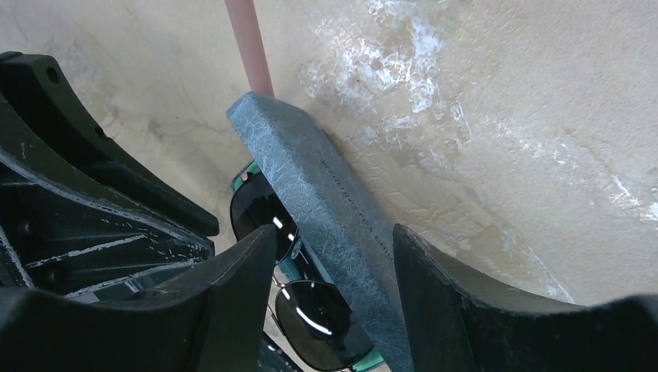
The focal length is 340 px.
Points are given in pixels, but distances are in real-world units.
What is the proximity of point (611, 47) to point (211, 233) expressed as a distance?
23.7cm

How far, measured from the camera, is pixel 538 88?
18.2cm

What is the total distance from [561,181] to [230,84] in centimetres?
23.4

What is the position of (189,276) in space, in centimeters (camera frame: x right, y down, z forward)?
(-3.8, 2.2, 8.8)

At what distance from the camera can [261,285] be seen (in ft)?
0.398

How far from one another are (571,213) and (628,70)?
0.076 m

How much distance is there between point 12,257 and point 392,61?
21.8 cm

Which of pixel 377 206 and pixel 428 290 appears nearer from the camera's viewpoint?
pixel 428 290

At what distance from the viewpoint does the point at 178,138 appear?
289mm

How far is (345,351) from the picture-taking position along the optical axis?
0.647 ft

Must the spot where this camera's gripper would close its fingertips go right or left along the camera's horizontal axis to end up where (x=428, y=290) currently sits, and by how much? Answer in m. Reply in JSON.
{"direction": "right", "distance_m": 0.028}

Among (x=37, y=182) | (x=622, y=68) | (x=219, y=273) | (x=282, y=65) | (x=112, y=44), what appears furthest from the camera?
(x=112, y=44)

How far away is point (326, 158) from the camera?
0.184 metres

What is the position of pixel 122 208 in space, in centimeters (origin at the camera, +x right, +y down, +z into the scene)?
(-9.9, 0.8, 15.6)

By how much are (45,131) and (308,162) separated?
0.124m

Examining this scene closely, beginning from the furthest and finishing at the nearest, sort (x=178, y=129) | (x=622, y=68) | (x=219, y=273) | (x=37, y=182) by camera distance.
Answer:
(x=178, y=129) → (x=622, y=68) → (x=37, y=182) → (x=219, y=273)

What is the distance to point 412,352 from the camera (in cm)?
11.2

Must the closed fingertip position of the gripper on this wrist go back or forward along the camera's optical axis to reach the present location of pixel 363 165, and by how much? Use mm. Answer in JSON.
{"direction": "forward", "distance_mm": 77}

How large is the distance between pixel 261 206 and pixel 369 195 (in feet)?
0.227

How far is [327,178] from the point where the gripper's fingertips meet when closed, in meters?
0.037

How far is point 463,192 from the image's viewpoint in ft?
0.659

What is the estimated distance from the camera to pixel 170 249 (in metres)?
0.175

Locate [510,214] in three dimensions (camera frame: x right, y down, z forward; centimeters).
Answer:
(10.1, 1.3, 19.2)

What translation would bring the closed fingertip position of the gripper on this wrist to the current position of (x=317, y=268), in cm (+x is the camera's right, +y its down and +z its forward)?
(-0.9, 2.1, 5.6)

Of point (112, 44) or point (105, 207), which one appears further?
point (112, 44)

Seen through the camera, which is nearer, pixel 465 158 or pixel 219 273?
pixel 219 273

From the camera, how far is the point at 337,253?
14.4 cm
